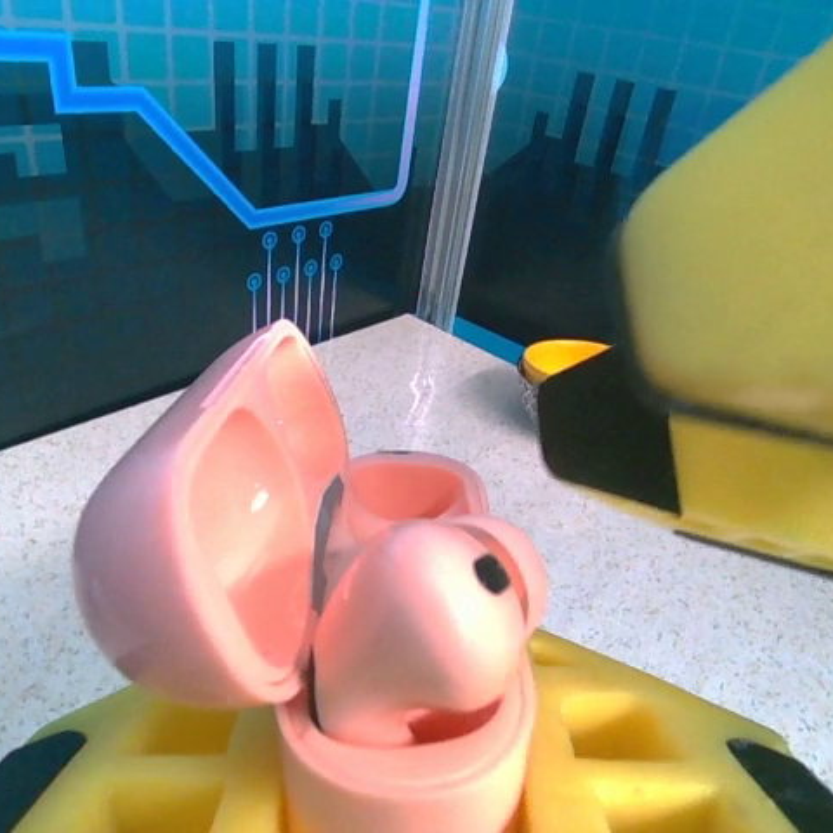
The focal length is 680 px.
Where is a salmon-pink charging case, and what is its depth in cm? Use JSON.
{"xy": [163, 521], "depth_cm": 4.4}
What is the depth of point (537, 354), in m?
0.642
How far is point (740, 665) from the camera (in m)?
0.441
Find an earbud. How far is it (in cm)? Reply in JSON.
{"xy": [422, 629], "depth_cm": 4.5}
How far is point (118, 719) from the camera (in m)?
0.064
